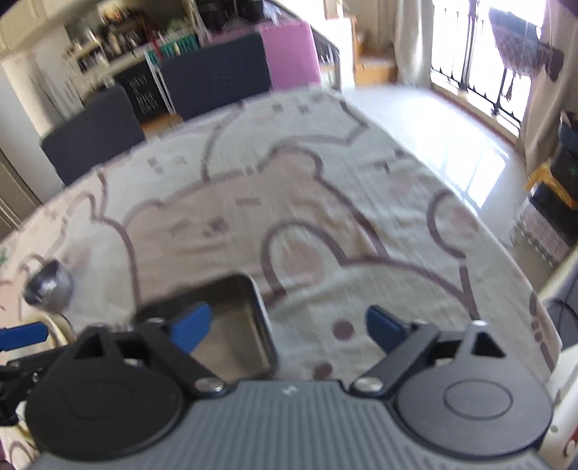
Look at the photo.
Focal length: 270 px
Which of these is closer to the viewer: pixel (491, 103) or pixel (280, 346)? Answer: pixel (280, 346)
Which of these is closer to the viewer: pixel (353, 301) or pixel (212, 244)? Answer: pixel (353, 301)
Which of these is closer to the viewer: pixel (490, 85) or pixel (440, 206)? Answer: pixel (440, 206)
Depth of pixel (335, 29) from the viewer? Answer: about 1.632 meters
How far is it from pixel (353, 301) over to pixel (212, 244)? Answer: about 0.186 meters
